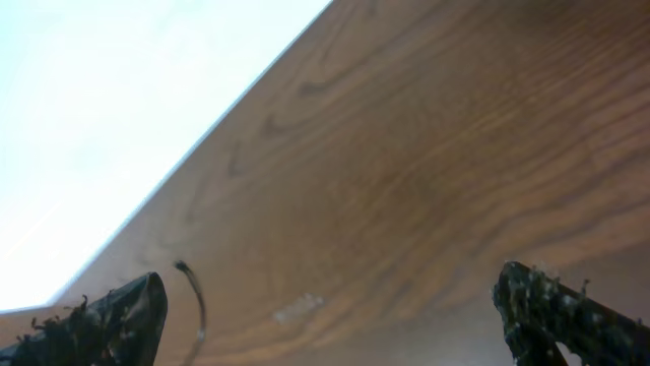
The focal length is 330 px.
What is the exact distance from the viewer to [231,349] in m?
0.450

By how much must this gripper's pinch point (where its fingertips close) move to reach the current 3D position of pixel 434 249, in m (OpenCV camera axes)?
(0.097, 0.024, 0.189)

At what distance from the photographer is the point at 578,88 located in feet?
0.753

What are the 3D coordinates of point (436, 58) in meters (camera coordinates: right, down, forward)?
(0.104, -0.112, 0.300)

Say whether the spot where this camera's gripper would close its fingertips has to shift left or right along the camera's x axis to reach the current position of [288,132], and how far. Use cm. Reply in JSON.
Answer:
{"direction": "left", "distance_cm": 4.1}

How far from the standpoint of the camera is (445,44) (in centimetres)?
29.5

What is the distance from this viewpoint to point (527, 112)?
9.79 inches

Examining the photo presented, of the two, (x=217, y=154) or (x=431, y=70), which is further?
(x=217, y=154)

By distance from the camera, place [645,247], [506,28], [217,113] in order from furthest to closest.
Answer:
[217,113]
[506,28]
[645,247]

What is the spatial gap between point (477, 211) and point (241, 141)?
33.5cm

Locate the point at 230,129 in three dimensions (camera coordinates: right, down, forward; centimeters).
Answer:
(-14.0, -7.9, 50.3)

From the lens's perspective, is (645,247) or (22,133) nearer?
(645,247)

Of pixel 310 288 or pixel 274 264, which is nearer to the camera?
pixel 310 288

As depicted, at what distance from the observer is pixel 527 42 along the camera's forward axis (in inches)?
9.95

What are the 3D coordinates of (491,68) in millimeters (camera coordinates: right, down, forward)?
(139, -93, 268)

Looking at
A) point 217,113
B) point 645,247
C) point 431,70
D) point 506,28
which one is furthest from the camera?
point 217,113

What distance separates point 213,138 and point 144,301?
473 mm

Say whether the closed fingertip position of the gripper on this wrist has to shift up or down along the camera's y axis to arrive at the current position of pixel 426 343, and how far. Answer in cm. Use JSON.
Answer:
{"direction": "down", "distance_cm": 10.4}

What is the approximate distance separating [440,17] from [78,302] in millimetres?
1089

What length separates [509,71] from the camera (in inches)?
10.20

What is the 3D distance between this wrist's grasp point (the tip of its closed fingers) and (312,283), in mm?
285

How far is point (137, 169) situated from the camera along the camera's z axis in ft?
1.865

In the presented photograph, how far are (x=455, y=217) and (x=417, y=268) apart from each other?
0.057 meters

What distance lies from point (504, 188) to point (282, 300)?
0.273 meters

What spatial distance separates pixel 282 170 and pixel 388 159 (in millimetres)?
150

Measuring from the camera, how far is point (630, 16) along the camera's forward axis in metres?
0.216

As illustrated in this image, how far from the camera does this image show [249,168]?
1.515ft
